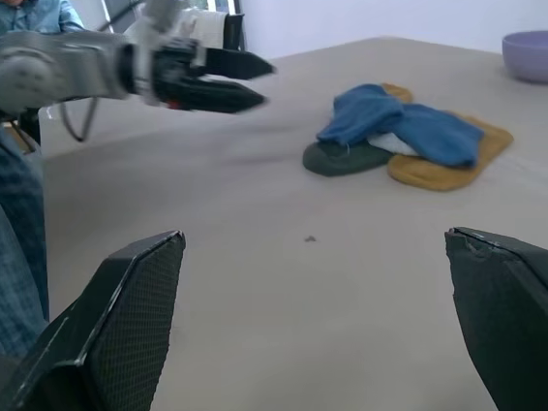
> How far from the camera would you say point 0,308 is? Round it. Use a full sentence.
The camera sees point 0,308 at a depth of 72 cm.
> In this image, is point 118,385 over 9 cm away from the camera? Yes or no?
No
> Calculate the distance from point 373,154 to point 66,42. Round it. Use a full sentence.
The real-world distance between point 373,154 and point 66,42 is approximately 30 cm.
